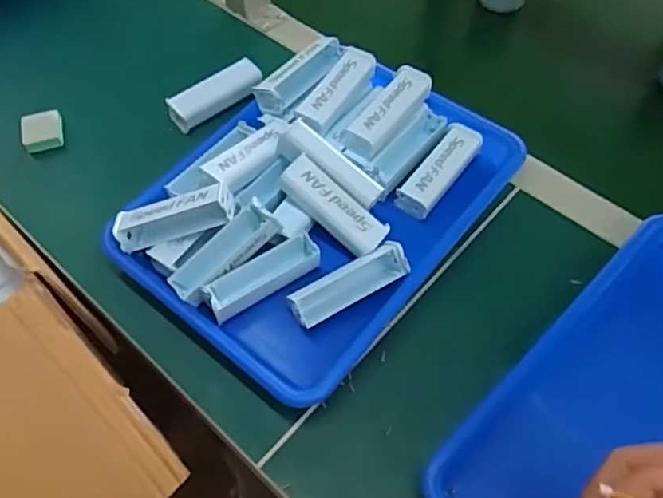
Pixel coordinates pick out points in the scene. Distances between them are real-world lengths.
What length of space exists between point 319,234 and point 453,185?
5.35 inches

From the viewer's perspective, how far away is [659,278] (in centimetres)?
51.6

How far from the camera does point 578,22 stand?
94.9cm

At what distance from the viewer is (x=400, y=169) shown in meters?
0.537

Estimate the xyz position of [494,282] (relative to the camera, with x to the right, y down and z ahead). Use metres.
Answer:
(0.141, 0.030, 0.513)

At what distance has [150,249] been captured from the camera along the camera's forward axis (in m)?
0.498

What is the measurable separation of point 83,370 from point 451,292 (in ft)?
0.984

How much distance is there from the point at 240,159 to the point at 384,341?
0.204m

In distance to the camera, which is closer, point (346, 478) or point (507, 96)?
point (346, 478)

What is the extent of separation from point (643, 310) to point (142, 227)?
449 mm

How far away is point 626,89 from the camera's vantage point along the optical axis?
3.125ft

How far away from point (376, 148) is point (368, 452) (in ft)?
0.868

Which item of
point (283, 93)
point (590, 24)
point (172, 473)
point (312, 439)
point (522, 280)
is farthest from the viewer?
point (590, 24)

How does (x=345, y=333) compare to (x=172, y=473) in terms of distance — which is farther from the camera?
(x=345, y=333)

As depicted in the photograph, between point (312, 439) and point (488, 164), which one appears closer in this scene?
point (312, 439)

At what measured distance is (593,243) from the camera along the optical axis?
1.726 feet

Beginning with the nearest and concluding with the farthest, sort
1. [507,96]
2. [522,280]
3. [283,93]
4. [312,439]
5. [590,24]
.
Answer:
1. [312,439]
2. [522,280]
3. [283,93]
4. [590,24]
5. [507,96]

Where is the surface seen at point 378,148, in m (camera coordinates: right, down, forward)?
(0.043, -0.092, 0.536)

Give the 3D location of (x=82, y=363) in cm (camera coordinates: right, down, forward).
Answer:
(-16.9, 7.8, 38.9)

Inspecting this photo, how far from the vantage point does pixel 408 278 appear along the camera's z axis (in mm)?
484

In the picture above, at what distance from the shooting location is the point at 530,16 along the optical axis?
3.199ft

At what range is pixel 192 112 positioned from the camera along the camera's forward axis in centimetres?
59.5
